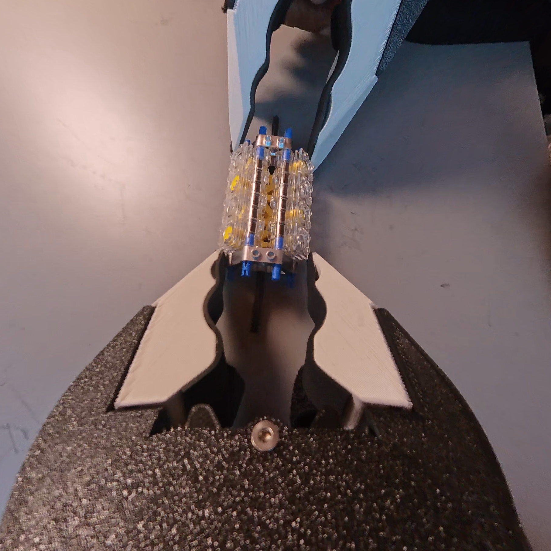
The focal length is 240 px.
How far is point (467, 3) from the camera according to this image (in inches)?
8.21

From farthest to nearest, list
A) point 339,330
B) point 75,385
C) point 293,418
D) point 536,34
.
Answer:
point 536,34 → point 293,418 → point 339,330 → point 75,385

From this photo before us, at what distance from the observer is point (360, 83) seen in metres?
0.139

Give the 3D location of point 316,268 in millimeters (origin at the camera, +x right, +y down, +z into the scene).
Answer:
(20, -3, 120)

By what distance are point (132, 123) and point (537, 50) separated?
0.370 m

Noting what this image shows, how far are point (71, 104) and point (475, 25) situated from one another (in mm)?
328

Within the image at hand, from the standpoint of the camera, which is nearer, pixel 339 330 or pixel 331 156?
pixel 339 330

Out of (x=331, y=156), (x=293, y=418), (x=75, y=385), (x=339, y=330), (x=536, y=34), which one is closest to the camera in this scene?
(x=75, y=385)

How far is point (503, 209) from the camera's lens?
0.182m

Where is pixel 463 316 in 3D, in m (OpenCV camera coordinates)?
(0.119, 0.026, 0.158)

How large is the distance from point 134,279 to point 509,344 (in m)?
0.234

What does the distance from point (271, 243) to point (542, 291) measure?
0.607 feet

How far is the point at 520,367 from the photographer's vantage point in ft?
0.500

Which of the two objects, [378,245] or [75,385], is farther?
[378,245]

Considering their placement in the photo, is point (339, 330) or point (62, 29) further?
point (62, 29)

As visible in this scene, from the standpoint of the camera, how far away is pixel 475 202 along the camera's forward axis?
18.2cm

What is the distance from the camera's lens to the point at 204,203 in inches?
6.37

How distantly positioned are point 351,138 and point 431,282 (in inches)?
4.67

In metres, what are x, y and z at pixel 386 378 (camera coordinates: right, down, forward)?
(0.031, 0.029, 0.069)

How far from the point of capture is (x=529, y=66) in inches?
8.80

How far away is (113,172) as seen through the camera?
0.528 feet

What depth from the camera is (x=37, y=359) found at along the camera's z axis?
0.128 meters

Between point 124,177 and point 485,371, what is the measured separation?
0.847ft
